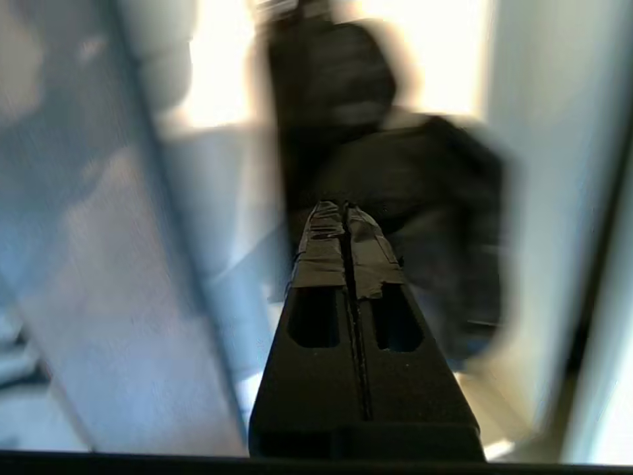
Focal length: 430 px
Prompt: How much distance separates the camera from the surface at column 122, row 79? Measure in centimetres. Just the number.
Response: 45.5

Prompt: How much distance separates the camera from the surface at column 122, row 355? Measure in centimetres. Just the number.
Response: 60.9

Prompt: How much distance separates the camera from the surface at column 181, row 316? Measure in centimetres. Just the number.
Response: 61.2

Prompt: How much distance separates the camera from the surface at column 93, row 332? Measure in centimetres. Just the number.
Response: 57.6

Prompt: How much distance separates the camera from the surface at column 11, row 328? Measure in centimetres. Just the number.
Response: 52.9

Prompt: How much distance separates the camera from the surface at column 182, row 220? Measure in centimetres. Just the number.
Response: 54.8

